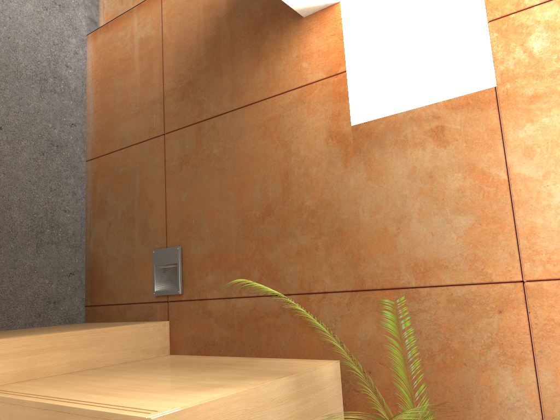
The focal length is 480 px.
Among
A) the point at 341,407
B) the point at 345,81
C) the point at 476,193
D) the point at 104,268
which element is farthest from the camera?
the point at 104,268

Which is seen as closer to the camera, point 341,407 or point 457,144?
point 457,144

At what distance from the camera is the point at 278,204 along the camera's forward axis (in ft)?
7.61

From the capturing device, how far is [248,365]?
2064mm

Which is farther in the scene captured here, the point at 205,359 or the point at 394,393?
the point at 205,359

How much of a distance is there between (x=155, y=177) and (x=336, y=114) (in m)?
1.23

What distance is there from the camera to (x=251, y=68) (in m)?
2.51

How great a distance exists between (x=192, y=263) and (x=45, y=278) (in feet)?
3.38

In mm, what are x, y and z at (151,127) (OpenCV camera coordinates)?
(-775, -498, 2933)

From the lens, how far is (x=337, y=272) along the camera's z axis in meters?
2.10

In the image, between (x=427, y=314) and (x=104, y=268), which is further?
(x=104, y=268)

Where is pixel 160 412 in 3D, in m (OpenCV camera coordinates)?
(-0.32, 0.54, 1.30)

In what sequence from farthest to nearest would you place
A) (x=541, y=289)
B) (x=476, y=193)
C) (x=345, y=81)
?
(x=345, y=81) → (x=476, y=193) → (x=541, y=289)

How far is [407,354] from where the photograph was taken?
5.58 ft

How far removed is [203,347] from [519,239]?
160cm

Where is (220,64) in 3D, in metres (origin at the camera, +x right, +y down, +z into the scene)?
(-0.33, -0.80, 2.65)

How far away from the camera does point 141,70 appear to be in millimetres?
3050

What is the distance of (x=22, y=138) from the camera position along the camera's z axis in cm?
297

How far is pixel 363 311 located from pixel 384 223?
0.37 meters

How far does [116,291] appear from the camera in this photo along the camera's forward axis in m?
2.97

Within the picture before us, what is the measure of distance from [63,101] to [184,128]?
1045 millimetres

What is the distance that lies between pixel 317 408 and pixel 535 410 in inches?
29.7

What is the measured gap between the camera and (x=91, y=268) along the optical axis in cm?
315
